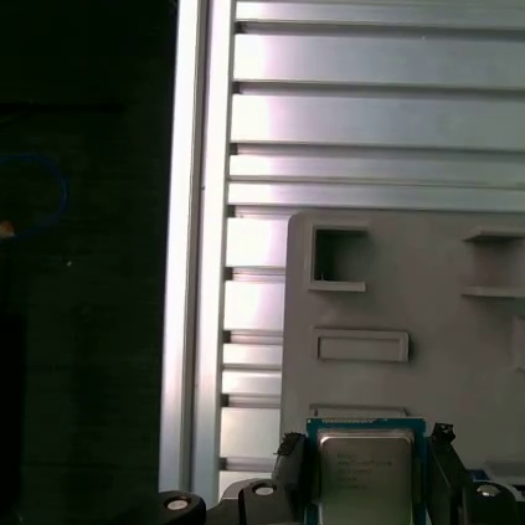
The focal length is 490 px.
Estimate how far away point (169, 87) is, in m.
1.181
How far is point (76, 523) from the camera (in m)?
1.149
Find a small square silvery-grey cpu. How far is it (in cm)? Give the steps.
Location: (364, 464)
Edge pixels: (320, 482), (412, 482)
Apparent span = 412 − 320 = 92 px
Physical span ≈ 2.8 cm
Depth = focal length × physical span / apparent span = 490 × 2.8 / 92 = 14.9 cm
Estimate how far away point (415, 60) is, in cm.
31.7
